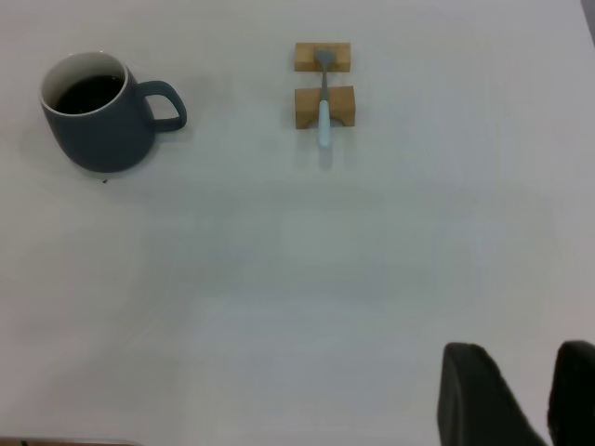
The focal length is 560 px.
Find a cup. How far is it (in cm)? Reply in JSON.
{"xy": [108, 138], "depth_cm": 53.6}
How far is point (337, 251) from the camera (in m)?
0.520
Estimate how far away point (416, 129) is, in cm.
58.5
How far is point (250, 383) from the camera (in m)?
0.464
